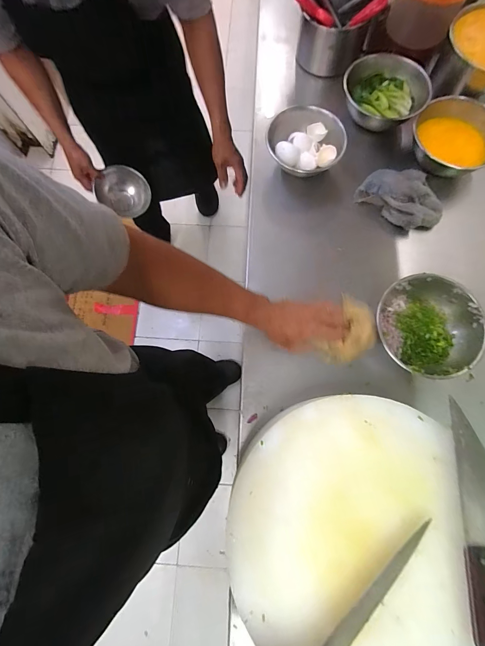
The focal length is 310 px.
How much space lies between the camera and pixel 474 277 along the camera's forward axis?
2.101 feet

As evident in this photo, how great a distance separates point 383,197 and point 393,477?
0.504 meters

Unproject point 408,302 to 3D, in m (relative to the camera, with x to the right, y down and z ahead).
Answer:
(0.299, -0.036, 0.555)

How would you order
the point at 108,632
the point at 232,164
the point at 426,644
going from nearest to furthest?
the point at 426,644 < the point at 232,164 < the point at 108,632

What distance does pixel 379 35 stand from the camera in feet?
2.428

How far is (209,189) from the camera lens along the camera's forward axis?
51.38 inches

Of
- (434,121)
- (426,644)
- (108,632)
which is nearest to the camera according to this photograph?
(426,644)

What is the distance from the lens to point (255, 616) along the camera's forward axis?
377mm

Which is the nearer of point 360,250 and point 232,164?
point 360,250

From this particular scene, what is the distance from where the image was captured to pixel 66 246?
0.233 metres

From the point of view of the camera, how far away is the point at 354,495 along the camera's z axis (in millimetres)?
405

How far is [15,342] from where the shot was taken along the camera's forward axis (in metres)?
0.177

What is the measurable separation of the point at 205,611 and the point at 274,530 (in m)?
1.219

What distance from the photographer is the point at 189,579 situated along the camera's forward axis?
133.3cm

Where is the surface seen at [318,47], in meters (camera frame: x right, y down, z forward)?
(0.169, -0.615, 0.688)

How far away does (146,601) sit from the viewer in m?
1.279

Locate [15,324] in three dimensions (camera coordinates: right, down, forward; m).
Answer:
(-0.134, 0.001, 0.182)

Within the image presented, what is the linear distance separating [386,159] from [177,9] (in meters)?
0.584

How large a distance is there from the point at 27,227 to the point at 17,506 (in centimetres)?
16.8

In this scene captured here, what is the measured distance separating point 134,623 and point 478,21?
2.119 m

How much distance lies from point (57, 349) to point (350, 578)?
41.7cm

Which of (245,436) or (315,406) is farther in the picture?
(245,436)

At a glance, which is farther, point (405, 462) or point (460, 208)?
point (460, 208)
